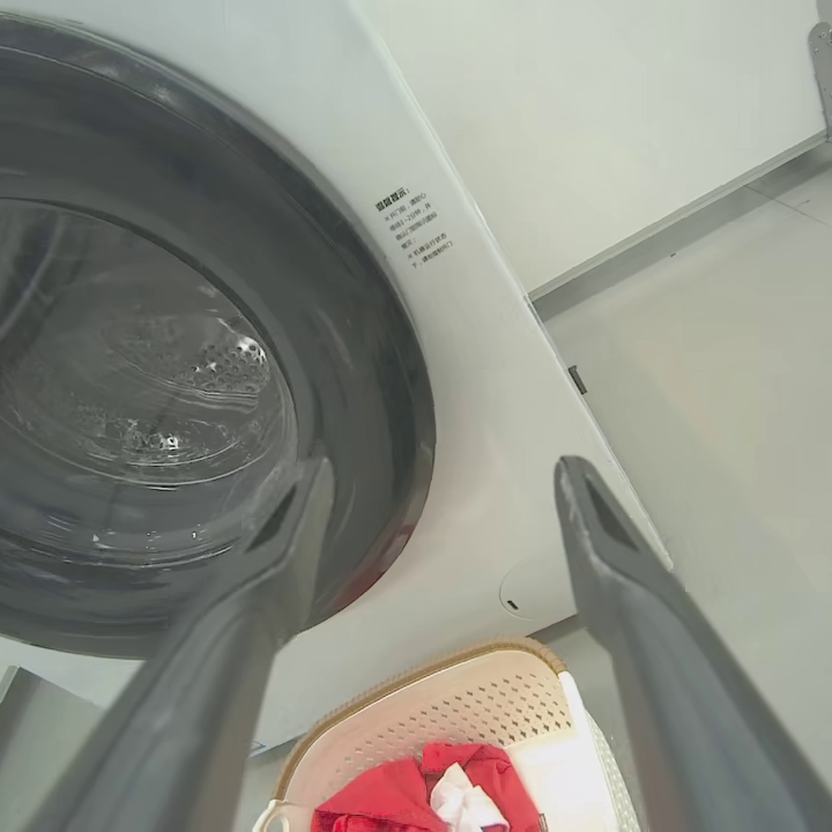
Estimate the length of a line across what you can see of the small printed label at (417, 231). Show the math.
Actual size: about 4.4 cm
Endpoints: (395, 190), (432, 259)
Size in the image = sqrt((432 - 395)^2 + (259 - 190)^2) = 78 px
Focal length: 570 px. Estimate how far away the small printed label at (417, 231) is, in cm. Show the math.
Distance = focal length * actual size / size in the image = 570 * 4.4 / 78 = 32.2 cm
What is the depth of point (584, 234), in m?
0.95
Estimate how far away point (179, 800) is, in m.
0.06
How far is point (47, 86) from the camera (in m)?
0.27
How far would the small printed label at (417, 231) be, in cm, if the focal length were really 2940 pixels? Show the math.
Distance = focal length * actual size / size in the image = 2940 * 4.4 / 78 = 165.8 cm
